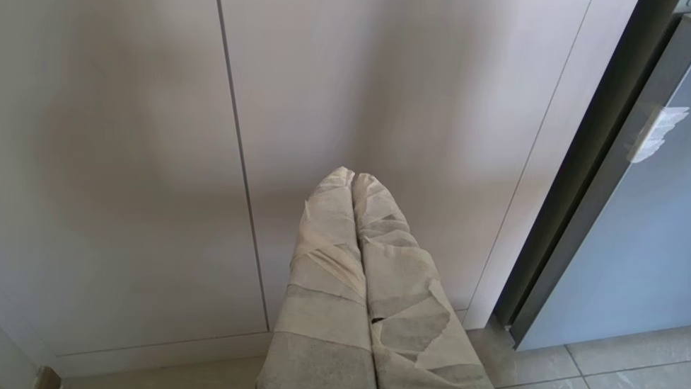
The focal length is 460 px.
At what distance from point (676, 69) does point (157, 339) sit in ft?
3.205

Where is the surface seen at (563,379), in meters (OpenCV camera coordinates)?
(0.489, 0.419, 1.080)

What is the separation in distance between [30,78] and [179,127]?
6.92 inches

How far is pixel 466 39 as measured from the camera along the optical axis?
24.09 inches

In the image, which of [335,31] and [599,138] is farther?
[599,138]

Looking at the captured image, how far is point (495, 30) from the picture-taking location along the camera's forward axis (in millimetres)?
611

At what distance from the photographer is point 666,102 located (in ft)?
2.120

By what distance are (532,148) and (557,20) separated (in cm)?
21.2

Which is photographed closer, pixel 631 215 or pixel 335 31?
pixel 335 31

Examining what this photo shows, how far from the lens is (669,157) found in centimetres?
72.0

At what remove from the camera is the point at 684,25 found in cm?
62.0

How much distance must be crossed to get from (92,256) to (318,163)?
0.403 metres

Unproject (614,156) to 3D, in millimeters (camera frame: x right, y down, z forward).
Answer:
(405, -56, 744)

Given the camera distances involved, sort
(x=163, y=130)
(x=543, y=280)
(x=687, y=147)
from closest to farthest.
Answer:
(x=163, y=130)
(x=687, y=147)
(x=543, y=280)

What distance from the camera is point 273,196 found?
0.727 metres

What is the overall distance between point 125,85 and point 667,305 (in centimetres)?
115.5

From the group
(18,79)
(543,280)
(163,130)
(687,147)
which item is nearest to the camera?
(18,79)

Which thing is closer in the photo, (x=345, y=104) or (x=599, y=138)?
(x=345, y=104)

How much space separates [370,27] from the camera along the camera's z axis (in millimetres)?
573

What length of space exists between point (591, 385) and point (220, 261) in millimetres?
875

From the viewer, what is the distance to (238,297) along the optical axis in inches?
35.07

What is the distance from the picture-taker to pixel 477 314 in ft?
3.647

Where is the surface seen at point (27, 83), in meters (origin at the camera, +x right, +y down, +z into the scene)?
(-0.375, -0.130, 0.522)
